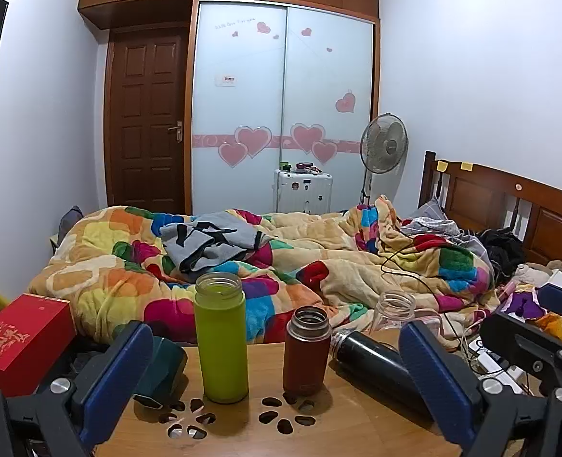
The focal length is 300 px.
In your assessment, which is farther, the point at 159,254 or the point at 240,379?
the point at 159,254

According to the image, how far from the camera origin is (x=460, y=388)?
0.070m

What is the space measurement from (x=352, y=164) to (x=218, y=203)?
119.2 centimetres

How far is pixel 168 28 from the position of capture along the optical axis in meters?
2.304

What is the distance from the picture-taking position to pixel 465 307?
0.822 metres

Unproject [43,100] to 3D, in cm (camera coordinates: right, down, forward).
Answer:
(-161.5, -90.1, 139.1)

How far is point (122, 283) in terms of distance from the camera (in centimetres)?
64.0

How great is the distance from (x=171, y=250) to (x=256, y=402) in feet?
2.223

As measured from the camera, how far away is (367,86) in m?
2.305

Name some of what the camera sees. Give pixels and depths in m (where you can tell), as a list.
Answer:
- shorter red-brown cup (307,350): 0.356 m
- dark teal cup (163,373): 0.338 m
- black flask (378,373): 0.376 m
- colourful blanket (277,255): 0.977 m
- tall green cup (221,337): 0.326 m
- clear glass jar (395,311)

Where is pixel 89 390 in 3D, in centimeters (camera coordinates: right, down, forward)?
(-5.8, 4.8, 6.6)

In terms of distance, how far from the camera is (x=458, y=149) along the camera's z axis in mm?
1501

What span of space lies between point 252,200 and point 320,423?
7.108ft

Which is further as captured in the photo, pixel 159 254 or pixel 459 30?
pixel 459 30

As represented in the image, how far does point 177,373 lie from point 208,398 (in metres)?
0.057

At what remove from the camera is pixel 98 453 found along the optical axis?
23.2 centimetres

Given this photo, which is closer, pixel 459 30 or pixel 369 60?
pixel 459 30

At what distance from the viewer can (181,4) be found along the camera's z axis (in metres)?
1.876
